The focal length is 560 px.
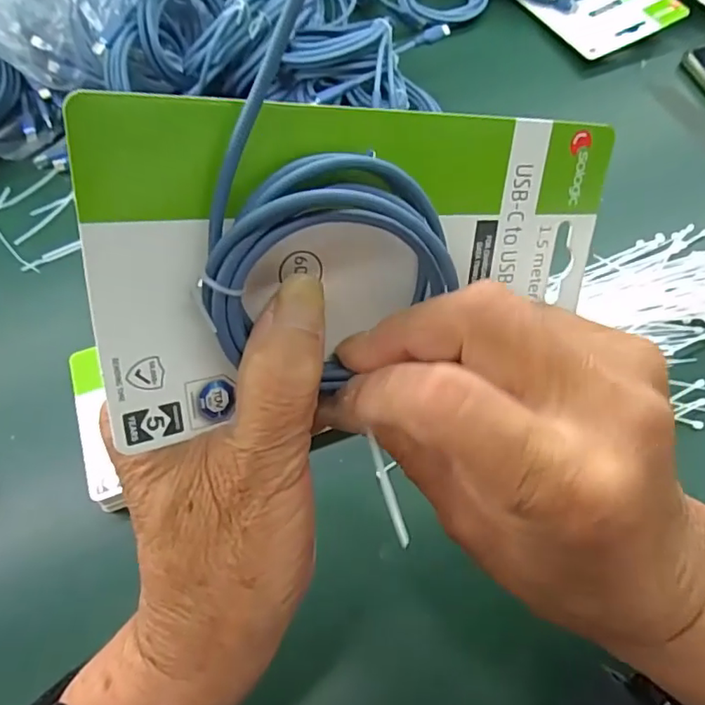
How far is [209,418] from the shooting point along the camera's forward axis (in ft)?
0.593

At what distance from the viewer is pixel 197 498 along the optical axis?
16.6cm

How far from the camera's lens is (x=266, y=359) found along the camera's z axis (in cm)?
16.3

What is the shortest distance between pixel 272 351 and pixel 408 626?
213mm

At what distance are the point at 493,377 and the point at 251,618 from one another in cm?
10.1

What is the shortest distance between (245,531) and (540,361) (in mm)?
97

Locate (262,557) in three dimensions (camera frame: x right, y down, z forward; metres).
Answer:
(-0.027, 0.061, 0.167)

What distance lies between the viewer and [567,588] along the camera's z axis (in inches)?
6.23

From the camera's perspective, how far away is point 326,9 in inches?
19.30

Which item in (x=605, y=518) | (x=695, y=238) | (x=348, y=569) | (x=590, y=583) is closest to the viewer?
(x=605, y=518)

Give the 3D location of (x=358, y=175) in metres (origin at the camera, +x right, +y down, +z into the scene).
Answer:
(0.002, -0.052, 0.164)

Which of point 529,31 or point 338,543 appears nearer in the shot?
point 338,543

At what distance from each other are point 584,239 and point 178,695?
8.29 inches

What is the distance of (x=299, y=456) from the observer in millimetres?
173

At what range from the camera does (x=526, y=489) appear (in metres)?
0.137

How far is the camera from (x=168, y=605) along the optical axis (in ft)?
0.550

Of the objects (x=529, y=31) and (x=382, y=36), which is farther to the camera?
(x=529, y=31)

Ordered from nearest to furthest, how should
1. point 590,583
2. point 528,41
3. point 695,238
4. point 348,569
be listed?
point 590,583 < point 348,569 < point 695,238 < point 528,41

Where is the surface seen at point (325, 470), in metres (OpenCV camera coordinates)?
(-0.015, 0.065, 0.309)

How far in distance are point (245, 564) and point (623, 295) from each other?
0.306 m

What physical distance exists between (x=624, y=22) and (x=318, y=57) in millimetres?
287

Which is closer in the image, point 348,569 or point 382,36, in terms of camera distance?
point 348,569

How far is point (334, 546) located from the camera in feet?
1.009
